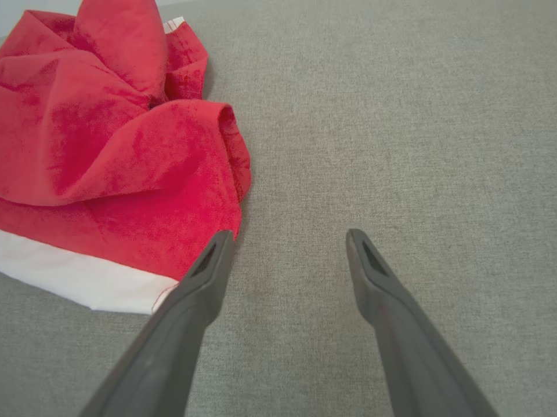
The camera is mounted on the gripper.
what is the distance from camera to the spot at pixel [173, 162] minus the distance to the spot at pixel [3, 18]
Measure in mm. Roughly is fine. -355
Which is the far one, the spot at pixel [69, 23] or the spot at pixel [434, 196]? spot at pixel [69, 23]
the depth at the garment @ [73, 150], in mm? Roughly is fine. 167
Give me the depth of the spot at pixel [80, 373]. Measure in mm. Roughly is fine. 169
